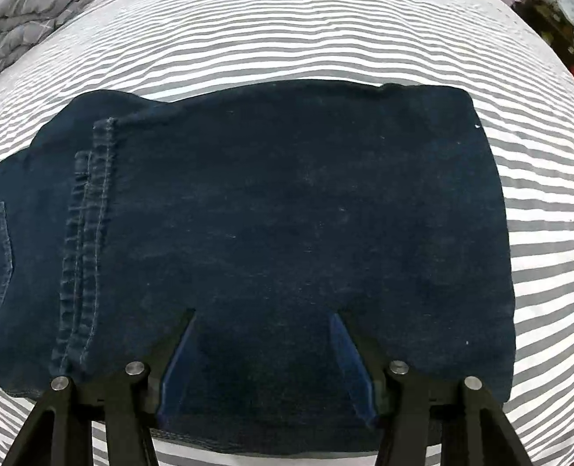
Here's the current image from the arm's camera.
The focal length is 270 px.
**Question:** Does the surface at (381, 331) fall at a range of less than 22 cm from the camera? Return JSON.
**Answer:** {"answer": true}

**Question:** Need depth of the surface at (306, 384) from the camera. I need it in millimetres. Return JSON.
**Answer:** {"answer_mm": 111}

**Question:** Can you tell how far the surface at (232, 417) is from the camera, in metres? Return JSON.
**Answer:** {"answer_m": 0.107}

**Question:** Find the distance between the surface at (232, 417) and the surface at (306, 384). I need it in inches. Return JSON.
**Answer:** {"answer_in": 1.6}

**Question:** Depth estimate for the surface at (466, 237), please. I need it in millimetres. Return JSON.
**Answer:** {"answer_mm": 126}

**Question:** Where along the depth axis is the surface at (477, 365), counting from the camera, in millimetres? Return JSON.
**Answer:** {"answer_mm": 104}

